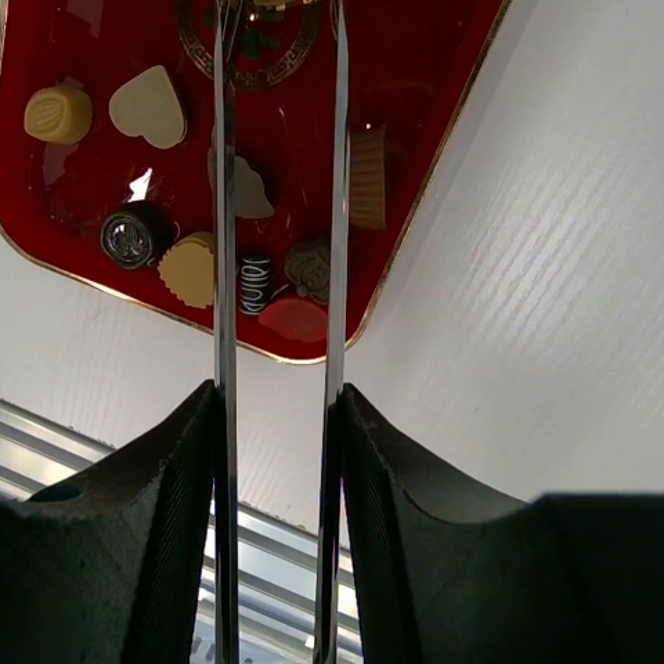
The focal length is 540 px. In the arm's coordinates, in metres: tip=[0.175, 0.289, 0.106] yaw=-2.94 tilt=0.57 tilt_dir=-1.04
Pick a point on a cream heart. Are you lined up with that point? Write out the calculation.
Cream heart: at (143, 107)
Where the gripper would land: (319, 313)
Error right in the image ≈ -0.068 m
Error up in the image ≈ 0.078 m
Image right, in the arm's axes = (cos(yaw), sin(yaw)) = (cos(-2.94), sin(-2.94)) = (-0.980, -0.200)
Image up, in the arm's axes = (-sin(yaw), cos(yaw)) = (0.200, -0.980)
Move = error right × image right + error up × image up = -0.068 × (-0.980, -0.200) + 0.078 × (0.200, -0.980) = (0.082, -0.063) m
New position = tip + move = (0.175, 0.289) + (0.082, -0.063) = (0.257, 0.226) m
Distance to move = √(0.082² + (-0.063)²) = 0.103 m
Lined up (within 0.02 m)? 0.103 ≥ 0.02, so no
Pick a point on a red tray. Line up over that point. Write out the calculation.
Red tray: at (417, 49)
Where the gripper would land: (319, 313)
Error right in the image ≈ 0.031 m
Error up in the image ≈ 0.098 m
Image right, in the arm's axes = (cos(yaw), sin(yaw)) = (cos(-2.94), sin(-2.94)) = (-0.980, -0.200)
Image up, in the arm's axes = (-sin(yaw), cos(yaw)) = (0.200, -0.980)
Move = error right × image right + error up × image up = 0.031 × (-0.980, -0.200) + 0.098 × (0.200, -0.980) = (-0.011, -0.102) m
New position = tip + move = (0.175, 0.289) + (-0.011, -0.102) = (0.164, 0.187) m
Distance to move = √((-0.011)² + (-0.102)²) = 0.103 m
Lined up to begin with (within 0.02 m)? 0.103 ≥ 0.02, so no
